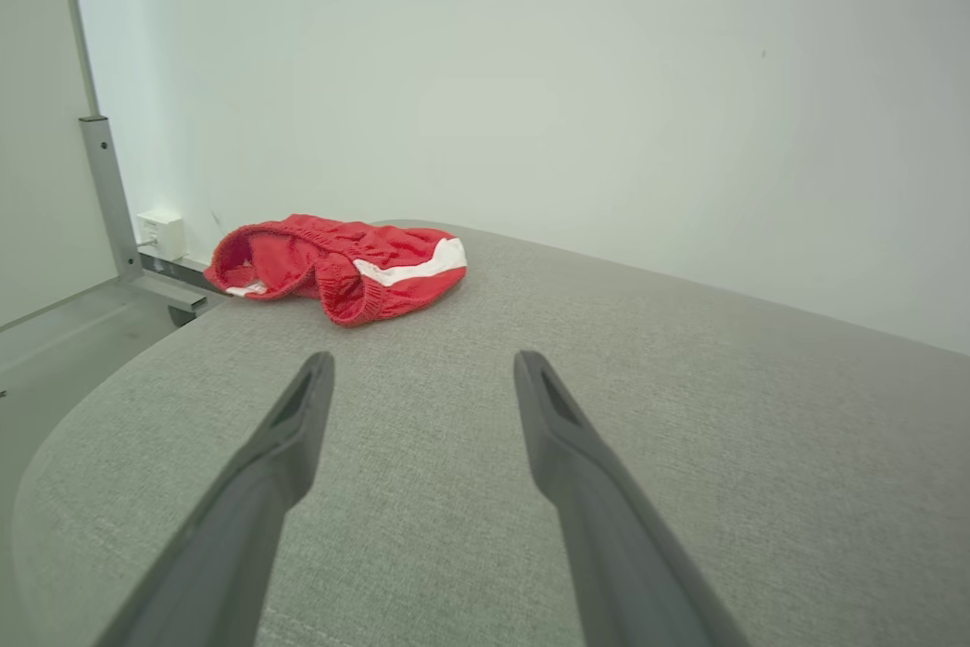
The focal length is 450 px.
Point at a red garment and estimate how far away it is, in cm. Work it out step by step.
Pixel: (375, 272)
Edges: (213, 258), (452, 284)
Apparent size = √((452 − 213)² + (284 − 258)²) = 240 px
Actual size ≈ 20.8 cm
Distance from the camera = focal length × actual size ÷ apparent size = 450 × 20.8 ÷ 240 = 39.0 cm
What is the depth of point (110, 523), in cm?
21.7
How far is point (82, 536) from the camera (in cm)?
21.1
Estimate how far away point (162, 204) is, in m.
0.974
